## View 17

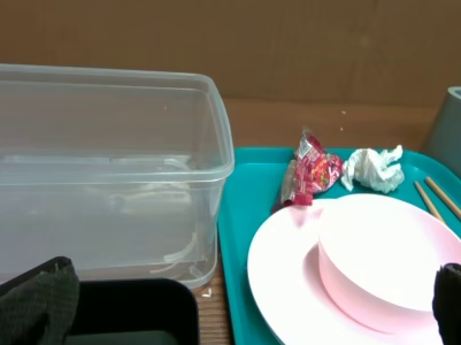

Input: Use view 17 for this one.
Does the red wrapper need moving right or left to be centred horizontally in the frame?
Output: left
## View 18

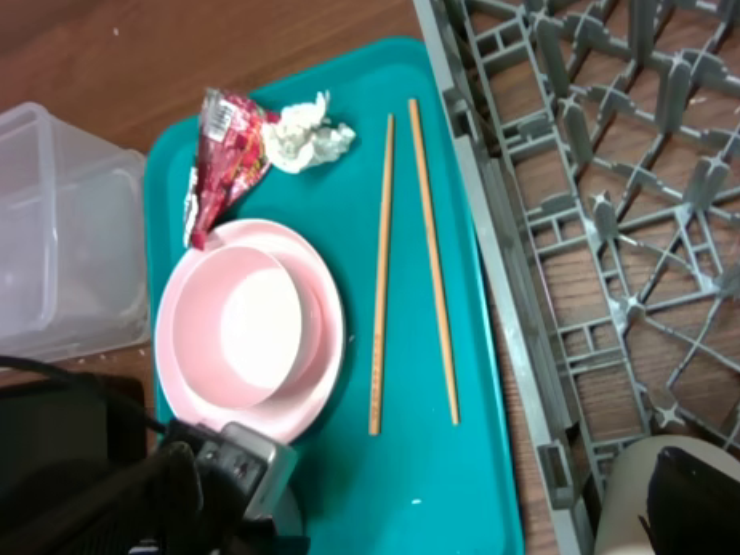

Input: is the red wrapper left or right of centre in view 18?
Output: left
